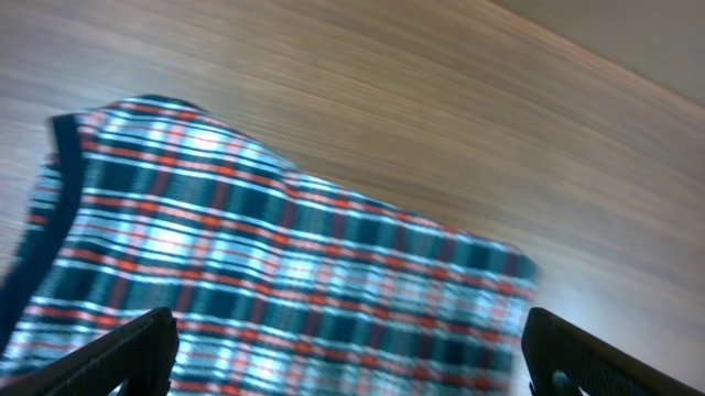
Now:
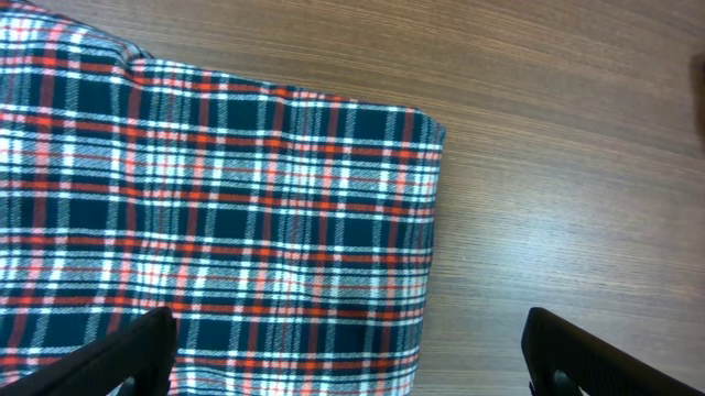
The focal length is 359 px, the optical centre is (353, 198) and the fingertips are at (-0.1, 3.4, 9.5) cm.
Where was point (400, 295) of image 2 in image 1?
out of view
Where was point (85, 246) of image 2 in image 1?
[209, 333]
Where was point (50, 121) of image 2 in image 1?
[214, 221]
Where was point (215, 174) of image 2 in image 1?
[337, 281]
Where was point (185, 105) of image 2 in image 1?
[324, 218]
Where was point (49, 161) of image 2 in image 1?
[204, 254]
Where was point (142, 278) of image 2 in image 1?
[255, 371]
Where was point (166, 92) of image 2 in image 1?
[310, 206]
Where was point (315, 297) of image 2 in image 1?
out of view
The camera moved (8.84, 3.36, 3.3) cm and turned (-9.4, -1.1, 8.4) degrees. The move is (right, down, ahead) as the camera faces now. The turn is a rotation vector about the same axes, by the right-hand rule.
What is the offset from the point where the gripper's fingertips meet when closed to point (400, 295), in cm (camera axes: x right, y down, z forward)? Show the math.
Same point in image 1: out of view, so can't triangulate
Depth by eye ≈ 24.4 cm
Right of the camera = (x - centre x) × depth / focal length = (400 - 353) × 24.4 / 359 = 3.2 cm
Down from the camera = (y - centre y) × depth / focal length = (295 - 198) × 24.4 / 359 = 6.6 cm
From the fingertips = (right, down, depth) - fingertips = (3.2, 6.6, 24.4) - (-0.1, 3.4, 9.5) = (3.3, 3.2, 14.9) cm
Between the fingers? no
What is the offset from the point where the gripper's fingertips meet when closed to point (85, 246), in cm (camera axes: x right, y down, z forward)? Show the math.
Same point in image 1: (209, 333)
Lens distortion: small
Without the rotation = (209, 333) rotated by (9.4, 1.1, -8.4) degrees = (240, 286)
Disparity in x = 240 - 85 = 155 px
Pixels from centre = 240 - 353 = -113 px
Depth = (focal length × move right - pixels from centre × move ahead) / disparity = (359 × 8.84 - (-113) × 3.3) / 155 = (3173.56 - (-372.9)) / 155 = 3546.46 / 155 = 22.9 cm
Right of the camera ≈ -17.4 cm
Down from the camera ≈ 3.1 cm
From the fingertips = (right, down, depth) - fingertips = (-17.4, 3.1, 22.9) - (-0.1, 3.4, 9.5) = (-17.3, -0.3, 13.4) cm
Between the fingers? no
